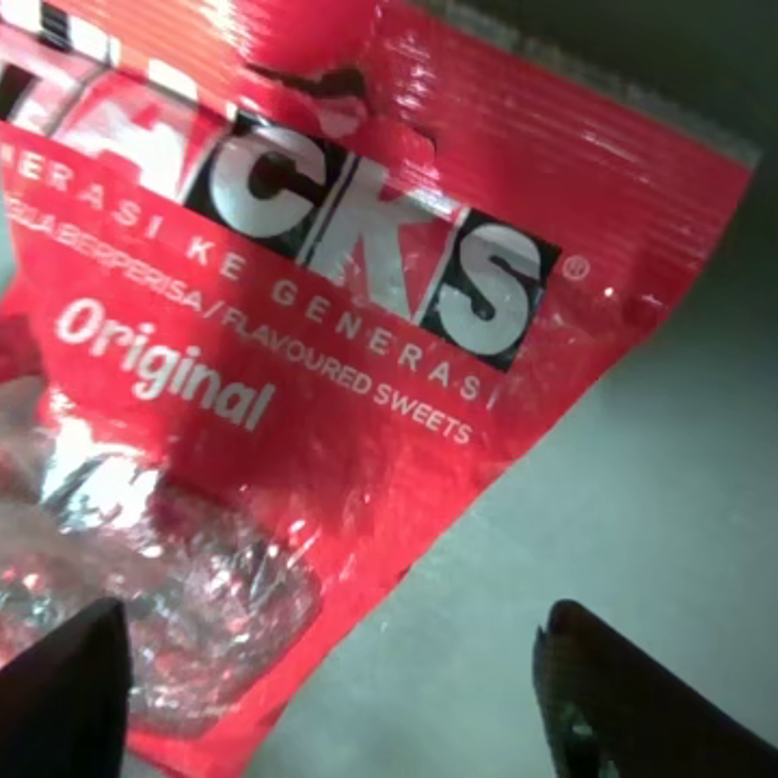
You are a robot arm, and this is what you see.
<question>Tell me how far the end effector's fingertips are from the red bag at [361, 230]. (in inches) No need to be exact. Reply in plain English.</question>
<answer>Measured at the fingertips, my distance to the red bag at [361, 230] is 2 in.</answer>
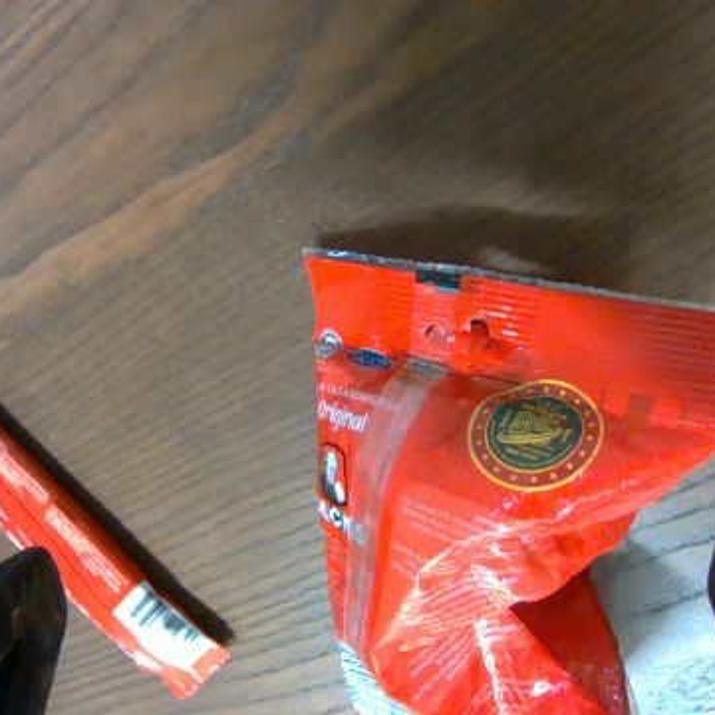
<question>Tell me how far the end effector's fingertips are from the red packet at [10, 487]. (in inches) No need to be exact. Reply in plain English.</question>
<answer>Measured at the fingertips, my distance to the red packet at [10, 487] is 8 in.</answer>
